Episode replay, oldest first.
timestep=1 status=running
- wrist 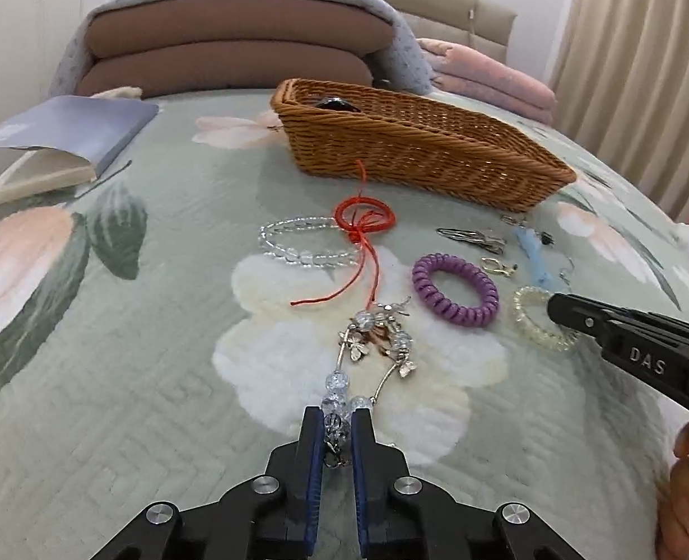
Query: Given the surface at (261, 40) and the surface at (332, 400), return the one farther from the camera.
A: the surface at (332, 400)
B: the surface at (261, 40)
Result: B
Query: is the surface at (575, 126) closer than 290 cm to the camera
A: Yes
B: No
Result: A
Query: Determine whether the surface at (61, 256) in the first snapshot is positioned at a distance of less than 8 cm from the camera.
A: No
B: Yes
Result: A
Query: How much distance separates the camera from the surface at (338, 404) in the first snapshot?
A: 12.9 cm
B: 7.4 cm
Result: A
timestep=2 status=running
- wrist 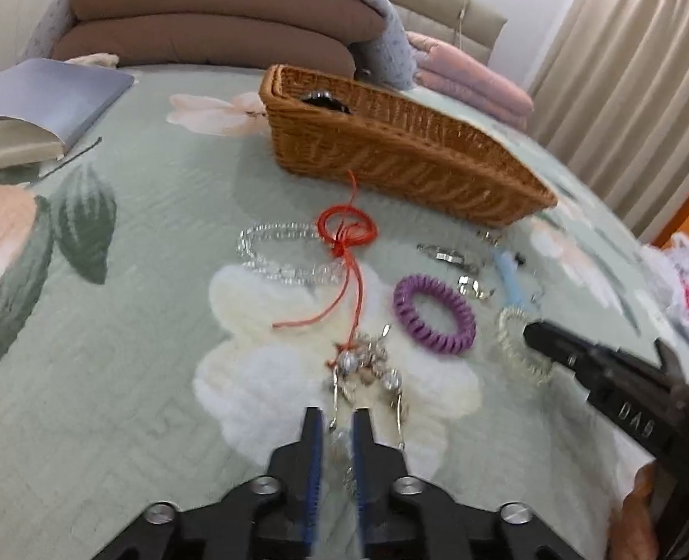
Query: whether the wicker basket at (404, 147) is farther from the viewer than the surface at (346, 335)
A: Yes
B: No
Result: A
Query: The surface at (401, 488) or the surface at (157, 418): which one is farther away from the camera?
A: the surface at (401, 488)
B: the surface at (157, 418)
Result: B
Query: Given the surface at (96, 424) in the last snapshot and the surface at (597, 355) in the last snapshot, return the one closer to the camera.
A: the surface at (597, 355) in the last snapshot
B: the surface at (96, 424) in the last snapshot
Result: B
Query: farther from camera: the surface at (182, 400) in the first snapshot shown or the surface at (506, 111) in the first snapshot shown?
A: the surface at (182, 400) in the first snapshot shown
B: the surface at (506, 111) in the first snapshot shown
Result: B
